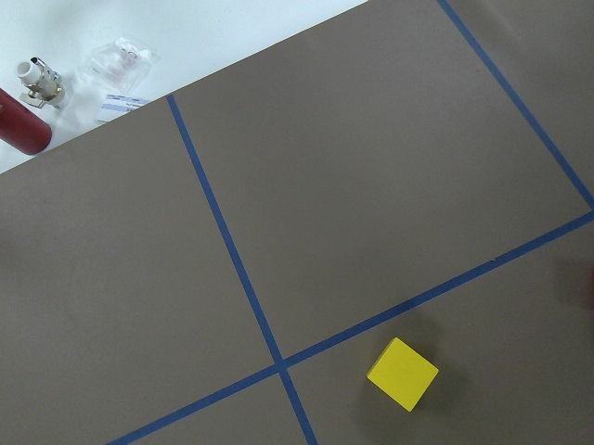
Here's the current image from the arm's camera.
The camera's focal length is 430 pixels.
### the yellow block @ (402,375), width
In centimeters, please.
Best guess: 5.4 centimeters.

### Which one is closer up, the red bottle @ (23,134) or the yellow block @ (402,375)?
Pretty sure it's the yellow block.

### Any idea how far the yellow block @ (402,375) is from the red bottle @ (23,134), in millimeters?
Around 681 millimeters.

